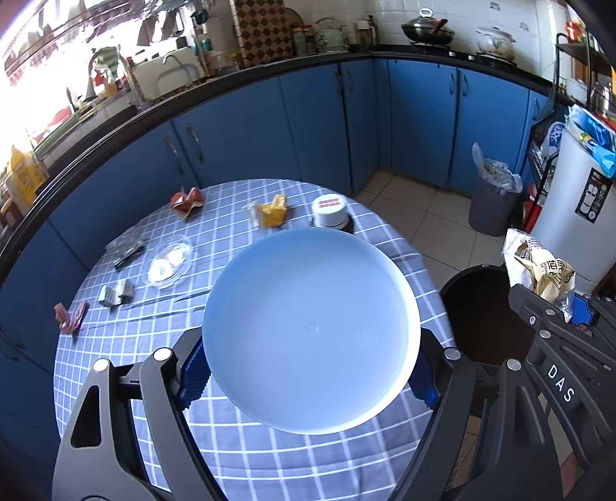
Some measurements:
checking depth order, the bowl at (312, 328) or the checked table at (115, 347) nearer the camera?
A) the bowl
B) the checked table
A) the bowl
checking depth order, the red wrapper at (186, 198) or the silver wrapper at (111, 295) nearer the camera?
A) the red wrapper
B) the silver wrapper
B) the silver wrapper
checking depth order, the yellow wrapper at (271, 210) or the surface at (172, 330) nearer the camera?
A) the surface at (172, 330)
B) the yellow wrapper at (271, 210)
A) the surface at (172, 330)
